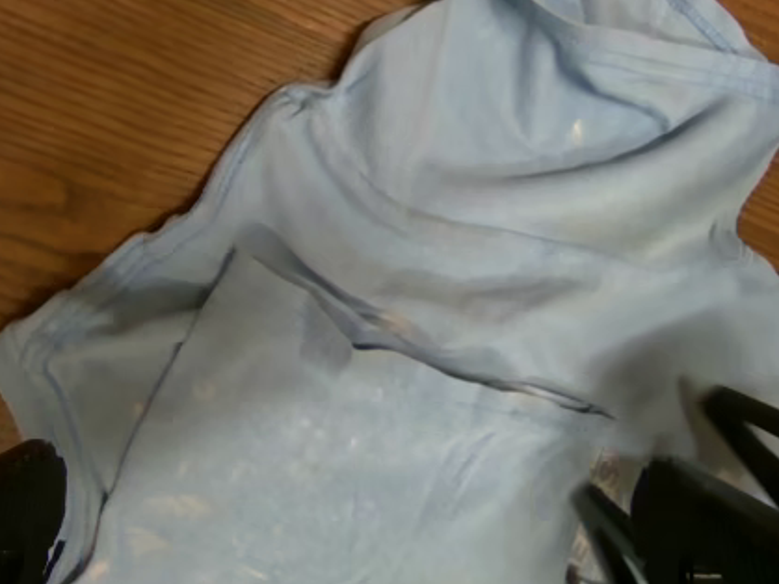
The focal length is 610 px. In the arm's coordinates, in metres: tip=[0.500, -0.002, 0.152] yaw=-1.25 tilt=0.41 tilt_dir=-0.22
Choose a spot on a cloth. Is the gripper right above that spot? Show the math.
Cloth: at (448, 298)
Going straight down, the gripper lands at: (267, 305)
Error right in the picture: about 0.077 m
Error up in the picture: about 0.002 m
Picture right, in the arm's axes = (cos(yaw), sin(yaw)) = (cos(-1.25), sin(-1.25)) = (0.315, -0.949)
Picture up, in the arm's axes = (-sin(yaw), cos(yaw)) = (0.949, 0.315)
Move = error right * picture right + error up * picture up = 0.077 * (0.315, -0.949) + 0.002 * (0.949, 0.315) = (0.026, -0.072) m
New position = tip + move = (0.500, -0.002) + (0.026, -0.072) = (0.526, -0.074) m
Distance to move = sqrt(0.026^2 + (-0.072)^2) = 0.077 m
Lined up (within 0.02 m)? 0.077 >= 0.02, so no
